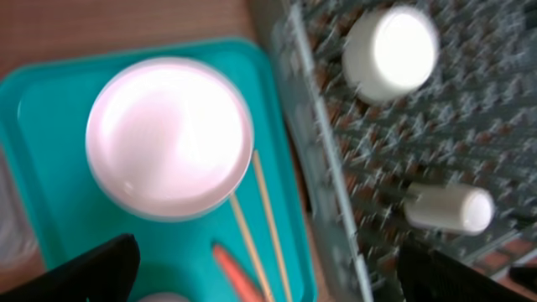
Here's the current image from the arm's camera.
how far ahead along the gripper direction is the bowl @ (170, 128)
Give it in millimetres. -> 240 millimetres
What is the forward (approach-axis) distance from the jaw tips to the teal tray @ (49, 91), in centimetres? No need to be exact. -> 22 centimetres
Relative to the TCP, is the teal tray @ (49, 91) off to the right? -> no
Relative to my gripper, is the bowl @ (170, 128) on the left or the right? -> left
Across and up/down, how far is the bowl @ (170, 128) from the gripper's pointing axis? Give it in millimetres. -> left by 121 millimetres / down by 49 millimetres
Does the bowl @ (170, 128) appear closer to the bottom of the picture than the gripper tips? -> no
